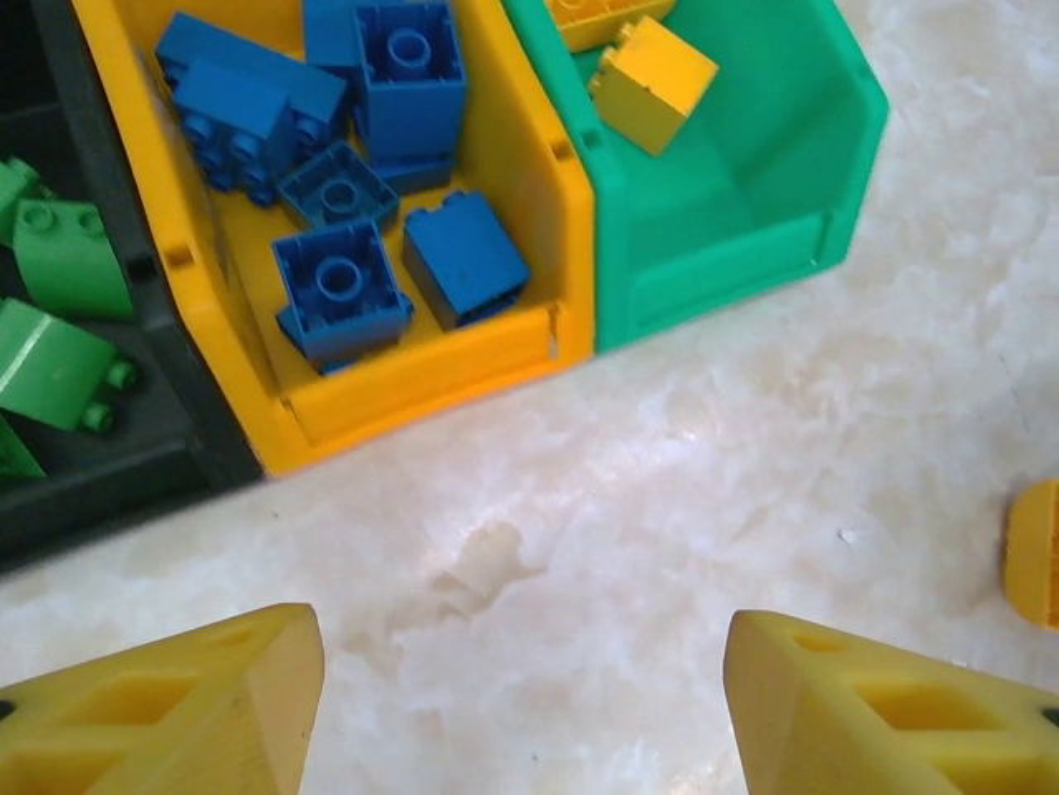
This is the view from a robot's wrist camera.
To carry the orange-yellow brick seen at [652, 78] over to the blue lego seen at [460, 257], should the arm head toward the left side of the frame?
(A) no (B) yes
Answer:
B
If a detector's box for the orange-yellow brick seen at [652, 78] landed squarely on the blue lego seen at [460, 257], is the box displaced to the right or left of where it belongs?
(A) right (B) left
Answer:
B
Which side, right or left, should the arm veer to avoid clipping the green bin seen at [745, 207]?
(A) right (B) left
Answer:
B
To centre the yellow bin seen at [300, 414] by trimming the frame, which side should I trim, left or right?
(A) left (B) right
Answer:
B
